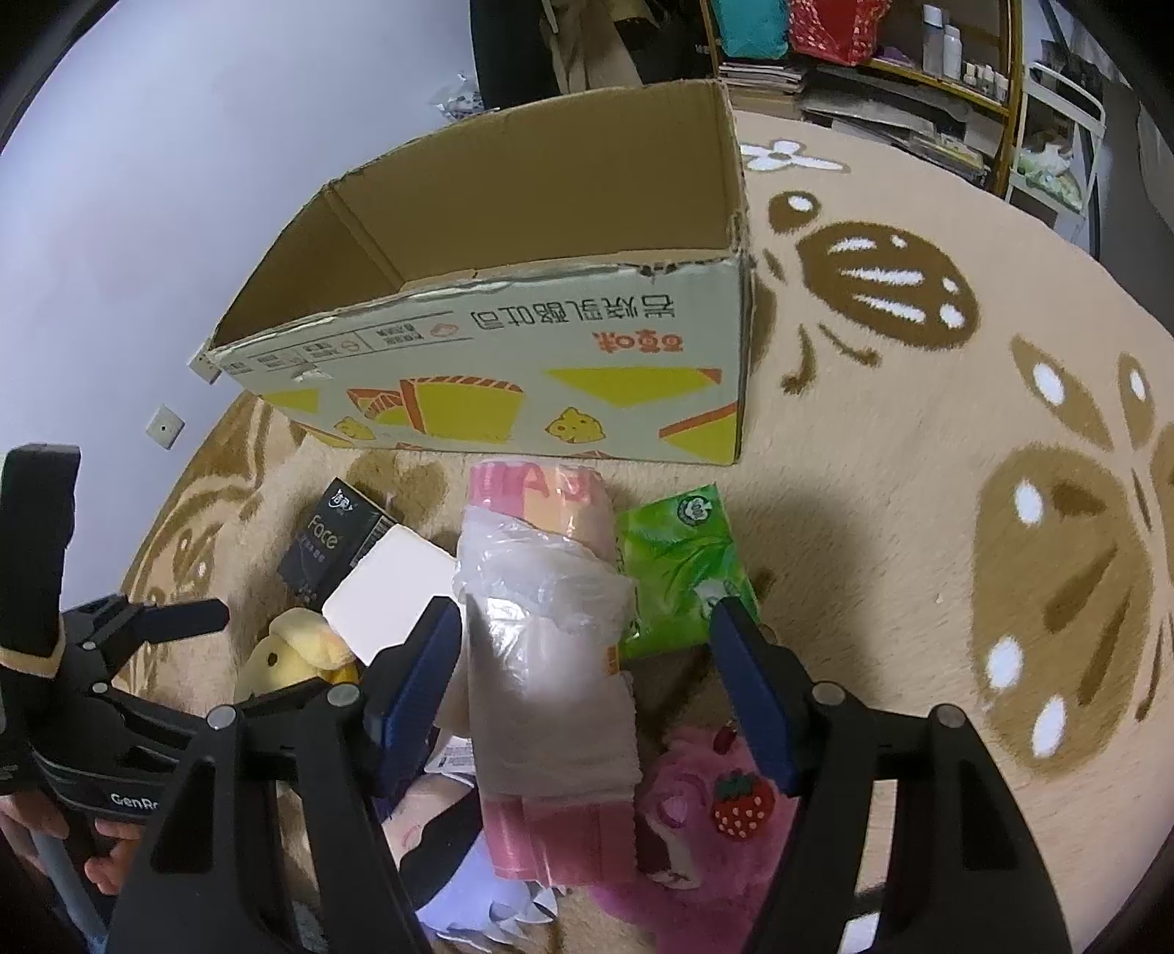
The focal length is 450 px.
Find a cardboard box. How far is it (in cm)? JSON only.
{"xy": [532, 279], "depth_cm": 10.2}
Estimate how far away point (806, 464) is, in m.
0.177
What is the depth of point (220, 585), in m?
0.234
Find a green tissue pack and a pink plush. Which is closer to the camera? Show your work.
Green tissue pack: at (679, 555), depth ≈ 14.8 cm
Pink plush: at (698, 842), depth ≈ 8.9 cm
Comparison: 8.9 < 14.8
Answer: pink plush
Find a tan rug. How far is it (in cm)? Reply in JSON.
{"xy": [947, 494], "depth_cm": 15.2}
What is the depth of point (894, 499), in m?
0.159
